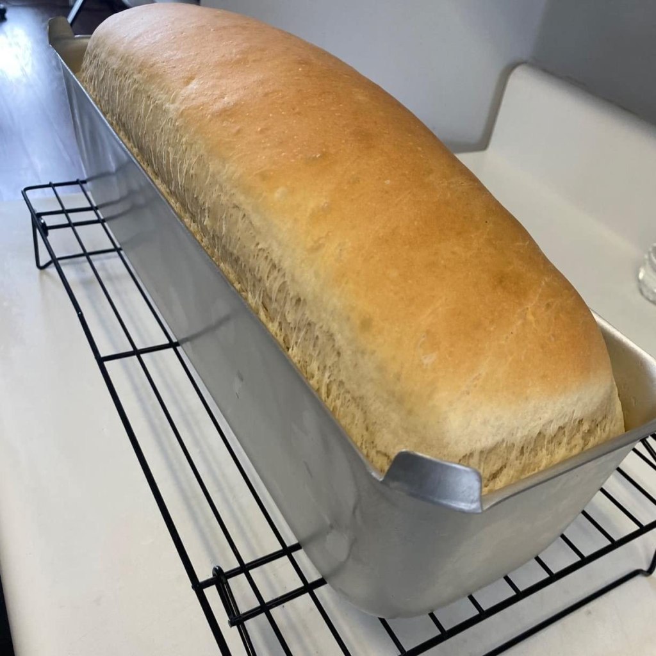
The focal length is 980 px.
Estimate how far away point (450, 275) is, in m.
0.436
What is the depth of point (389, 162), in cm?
48.8
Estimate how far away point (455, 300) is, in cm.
42.8
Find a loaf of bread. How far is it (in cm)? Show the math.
Location: (359, 244)
Endpoints: (115, 16), (580, 448)
Size in pixels = sqrt((580 - 115)^2 + (448 - 16)^2) = 635 px
Real size: about 30.0 cm
Distance = focal length * real size / size in pixels = 980 * 30.0 / 635 = 46.3 cm
